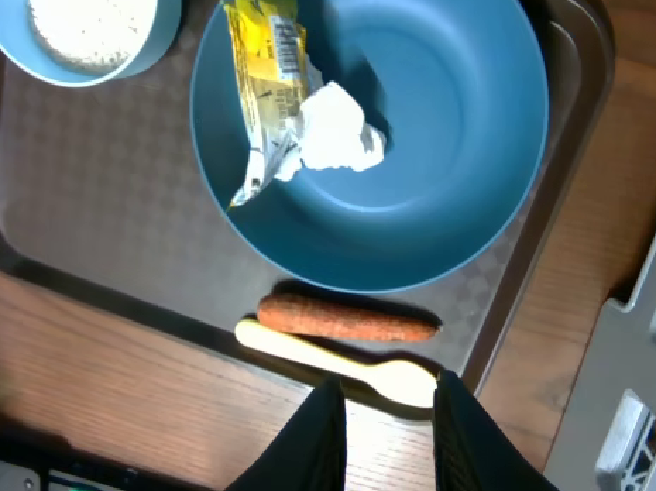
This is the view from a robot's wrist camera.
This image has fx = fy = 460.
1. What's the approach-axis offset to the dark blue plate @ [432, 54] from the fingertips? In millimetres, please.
235mm
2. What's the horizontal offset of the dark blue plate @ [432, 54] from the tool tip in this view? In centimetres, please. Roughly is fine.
right by 3cm
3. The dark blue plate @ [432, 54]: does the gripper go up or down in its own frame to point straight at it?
up
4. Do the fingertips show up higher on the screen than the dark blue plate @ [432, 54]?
no
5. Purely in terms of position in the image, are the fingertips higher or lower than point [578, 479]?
higher
